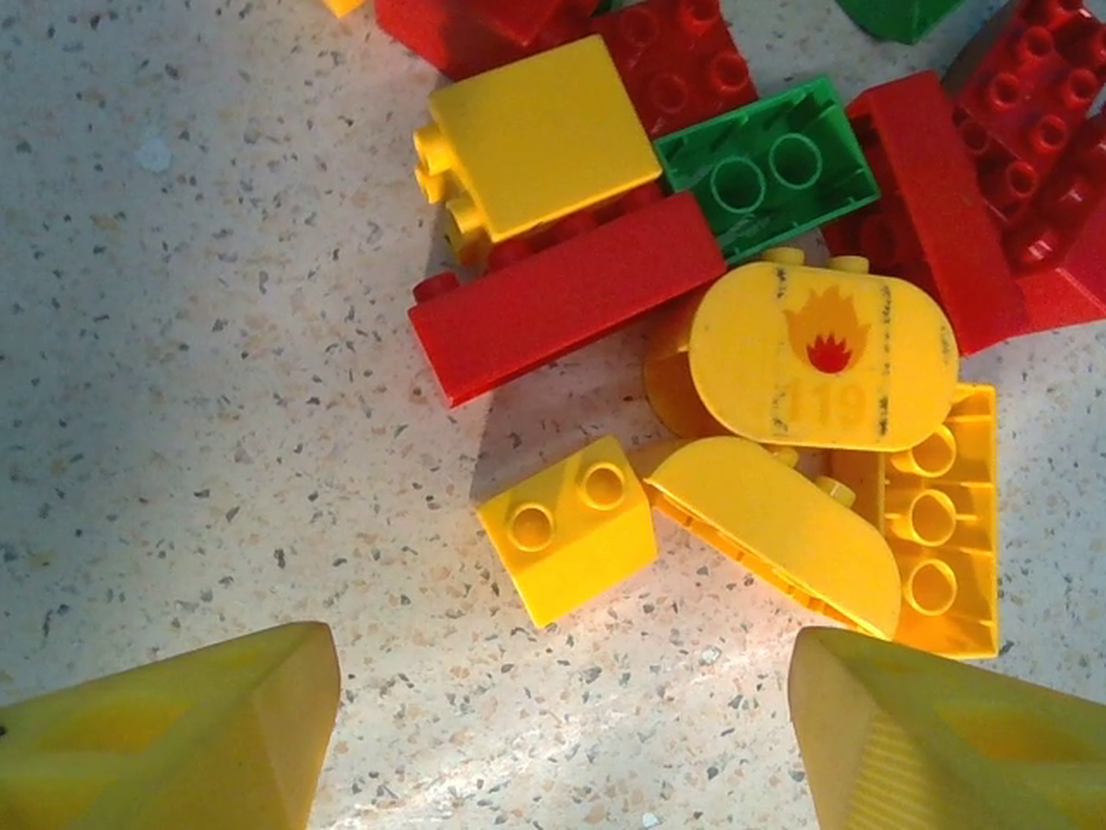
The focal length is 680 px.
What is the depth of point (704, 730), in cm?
16.4
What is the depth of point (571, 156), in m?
0.13
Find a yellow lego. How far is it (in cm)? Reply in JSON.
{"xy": [536, 139], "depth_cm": 13.2}
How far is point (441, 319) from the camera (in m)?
0.13
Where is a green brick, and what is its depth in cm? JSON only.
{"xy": [773, 168], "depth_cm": 15.2}
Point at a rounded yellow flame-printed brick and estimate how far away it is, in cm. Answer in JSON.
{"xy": [800, 355], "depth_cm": 14.0}
